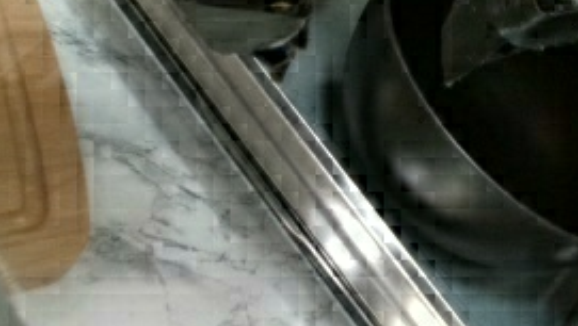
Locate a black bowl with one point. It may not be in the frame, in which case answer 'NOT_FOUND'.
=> (523, 160)
